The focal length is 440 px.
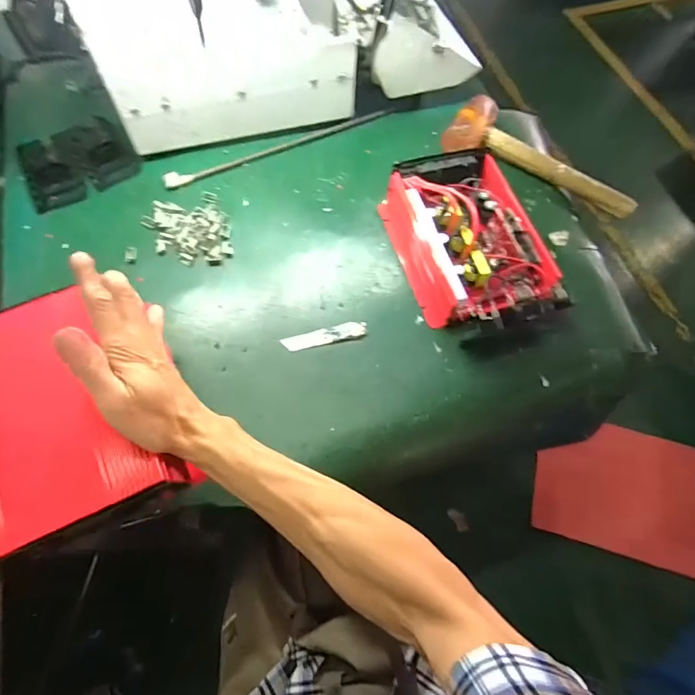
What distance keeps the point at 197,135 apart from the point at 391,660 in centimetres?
67.9

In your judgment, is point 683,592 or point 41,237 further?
point 683,592

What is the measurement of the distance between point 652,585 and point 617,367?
922 mm

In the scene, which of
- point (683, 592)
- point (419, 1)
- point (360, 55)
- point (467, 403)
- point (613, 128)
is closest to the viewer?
point (467, 403)

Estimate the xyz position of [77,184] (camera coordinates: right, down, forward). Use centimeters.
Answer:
(-37.5, -22.6, 60.8)

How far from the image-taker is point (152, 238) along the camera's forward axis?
0.569 m

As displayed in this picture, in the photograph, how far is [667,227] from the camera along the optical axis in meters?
1.735

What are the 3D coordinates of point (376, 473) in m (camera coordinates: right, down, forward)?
(0.034, 0.147, 0.512)

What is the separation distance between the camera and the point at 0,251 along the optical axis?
55.9cm

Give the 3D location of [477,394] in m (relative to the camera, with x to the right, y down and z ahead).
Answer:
(0.156, 0.056, 0.525)

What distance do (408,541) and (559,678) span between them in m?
0.126

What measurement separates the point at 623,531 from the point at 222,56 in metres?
1.373

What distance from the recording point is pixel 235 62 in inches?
21.89

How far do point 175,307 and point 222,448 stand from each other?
0.806 feet

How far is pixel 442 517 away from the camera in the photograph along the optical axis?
1152mm

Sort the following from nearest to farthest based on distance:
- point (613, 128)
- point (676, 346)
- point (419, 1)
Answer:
point (419, 1)
point (676, 346)
point (613, 128)

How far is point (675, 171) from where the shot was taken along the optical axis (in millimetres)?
1698

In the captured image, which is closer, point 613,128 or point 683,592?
point 683,592

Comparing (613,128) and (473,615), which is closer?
(473,615)

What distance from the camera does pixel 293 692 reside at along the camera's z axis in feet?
1.443

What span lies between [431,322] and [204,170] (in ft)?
1.279

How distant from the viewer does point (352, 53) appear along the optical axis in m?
0.582

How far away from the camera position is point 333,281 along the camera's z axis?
22.17 inches
